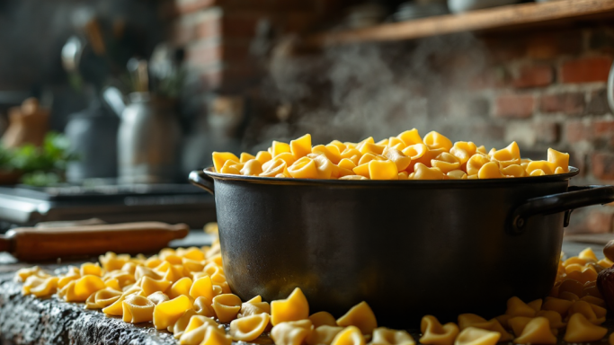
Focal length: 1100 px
(1) Say the depth of the wooden rolling pin. Answer in centimeters. A rough figure will do. Say it as you would aloud.
Solution: One hundred fifteen centimetres
(2) At what distance from the camera does the pile of pasta in pot seen at (390, 159) appear (centimeters)? A rough figure will do. Say it as you would aloud.
Solution: Eighty-three centimetres
(3) what depth is the pot rim at
Answer in centimeters. A rough figure will do. Say it as you would aloud.
Solution: Seventy-seven centimetres
(4) What's the depth of the spot at pixel (25, 319) in this frame (centimeters)? A rough figure will do. Say it as you would aloud.
Solution: Ninety-six centimetres
